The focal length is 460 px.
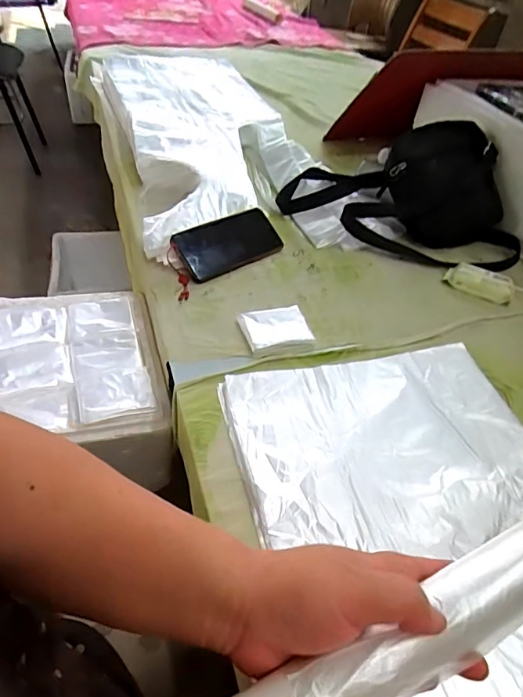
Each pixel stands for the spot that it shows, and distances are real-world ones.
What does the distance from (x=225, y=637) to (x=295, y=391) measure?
289 millimetres

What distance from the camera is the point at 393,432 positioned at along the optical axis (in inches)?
18.73

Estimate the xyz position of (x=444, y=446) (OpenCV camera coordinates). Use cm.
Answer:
(18.5, 10.1, 47.1)

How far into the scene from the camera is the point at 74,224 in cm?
185.9

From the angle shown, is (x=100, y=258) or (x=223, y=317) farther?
(x=100, y=258)

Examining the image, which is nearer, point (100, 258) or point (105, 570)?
point (105, 570)

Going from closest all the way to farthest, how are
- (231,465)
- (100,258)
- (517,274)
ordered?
(231,465) < (517,274) < (100,258)

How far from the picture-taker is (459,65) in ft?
2.733

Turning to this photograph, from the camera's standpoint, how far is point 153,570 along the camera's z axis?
9.80 inches

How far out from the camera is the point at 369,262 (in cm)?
71.4

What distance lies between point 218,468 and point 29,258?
153.0cm

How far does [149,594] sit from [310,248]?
0.581 m

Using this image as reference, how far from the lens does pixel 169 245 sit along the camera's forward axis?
65.9cm

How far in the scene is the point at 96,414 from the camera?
509mm

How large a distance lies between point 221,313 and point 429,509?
1.113 ft

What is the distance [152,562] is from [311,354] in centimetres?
35.0

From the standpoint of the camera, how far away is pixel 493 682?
318 mm

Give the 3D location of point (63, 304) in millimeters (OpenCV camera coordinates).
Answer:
(-281, -60, 642)

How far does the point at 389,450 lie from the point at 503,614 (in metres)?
0.209

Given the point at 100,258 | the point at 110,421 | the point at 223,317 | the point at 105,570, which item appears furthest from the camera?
the point at 100,258

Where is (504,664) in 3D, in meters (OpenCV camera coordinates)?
(0.179, 0.233, 0.329)

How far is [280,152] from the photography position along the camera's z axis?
0.912 meters

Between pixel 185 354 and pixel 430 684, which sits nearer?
pixel 430 684
